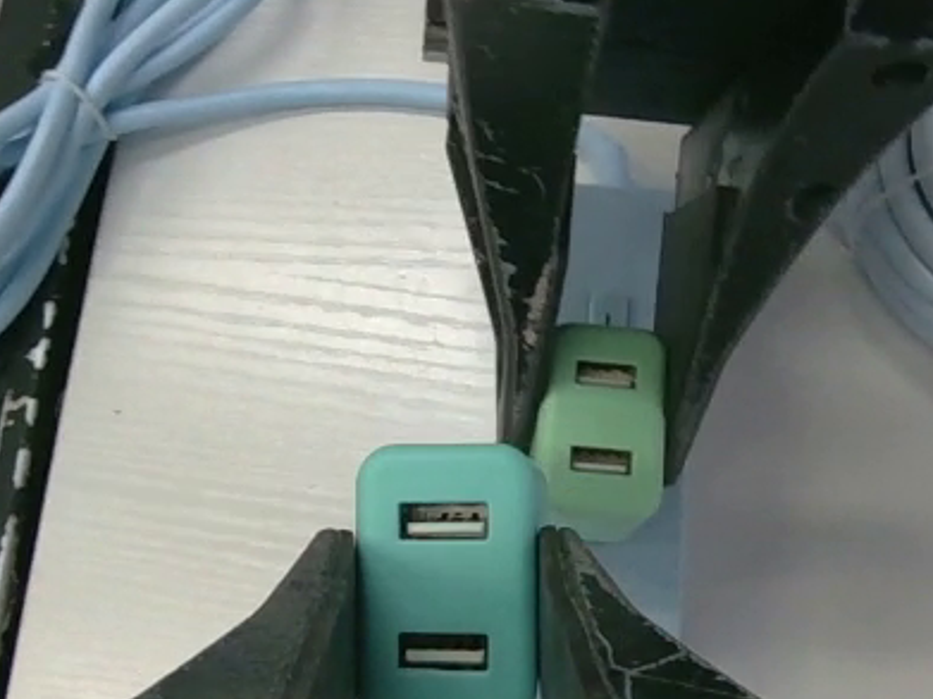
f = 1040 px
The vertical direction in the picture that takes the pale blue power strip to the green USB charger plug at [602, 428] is down.
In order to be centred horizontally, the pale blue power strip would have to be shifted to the left.
